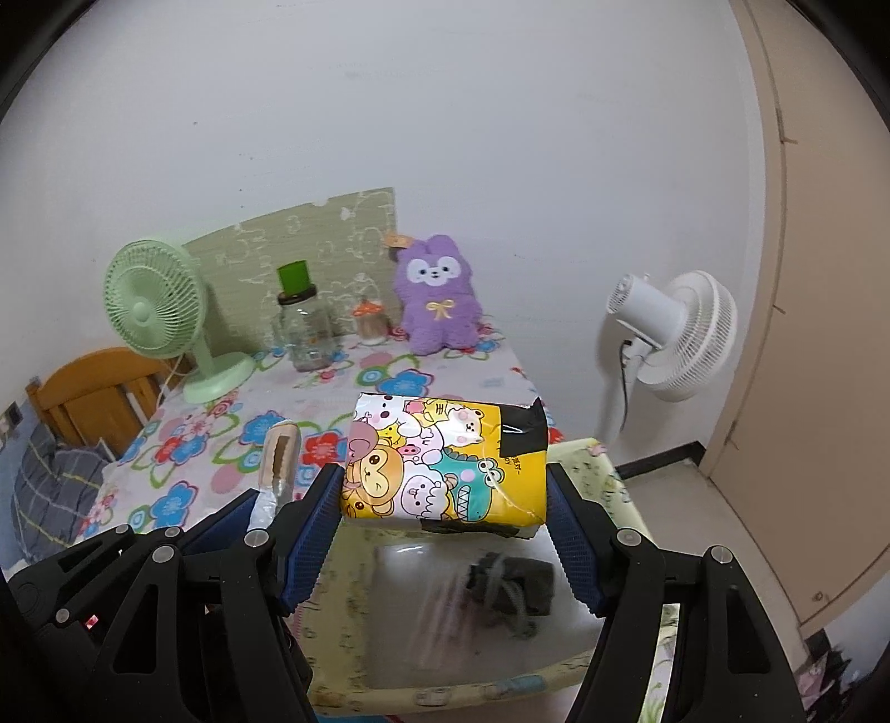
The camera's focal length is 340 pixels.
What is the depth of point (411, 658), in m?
0.179
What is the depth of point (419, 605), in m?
0.211
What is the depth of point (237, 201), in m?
0.516
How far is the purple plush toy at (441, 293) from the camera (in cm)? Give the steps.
Actual size: about 12.1 cm
Edge pixels: (402, 302), (471, 287)
Size in pixels = sqrt((471 - 402)^2 + (302 - 287)^2) = 71 px
Distance = focal length * actual size / size in pixels = 340 * 12.1 / 71 = 57.9 cm
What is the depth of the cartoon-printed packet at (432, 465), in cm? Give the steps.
Actual size: about 6.7 cm
Edge pixels: (346, 462), (545, 469)
Size in pixels = sqrt((545 - 346)^2 + (469 - 462)^2) = 199 px
Distance = focal length * actual size / size in pixels = 340 * 6.7 / 199 = 11.4 cm
